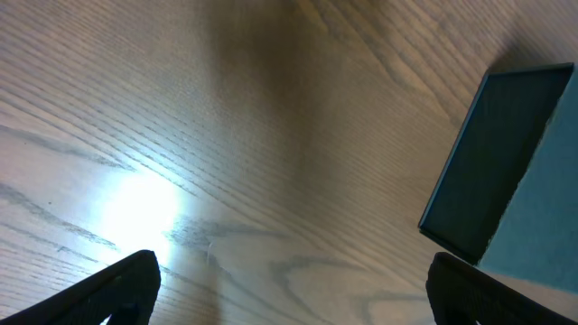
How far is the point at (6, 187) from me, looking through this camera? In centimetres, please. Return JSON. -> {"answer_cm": 21.9}
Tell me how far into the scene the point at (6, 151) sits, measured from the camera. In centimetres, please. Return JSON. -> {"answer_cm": 21.4}
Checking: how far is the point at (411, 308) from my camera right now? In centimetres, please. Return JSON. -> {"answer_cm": 35.1}
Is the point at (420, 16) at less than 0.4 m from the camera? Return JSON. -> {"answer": true}
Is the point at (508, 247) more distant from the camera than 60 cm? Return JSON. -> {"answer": false}
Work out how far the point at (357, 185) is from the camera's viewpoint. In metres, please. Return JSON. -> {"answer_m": 0.294}
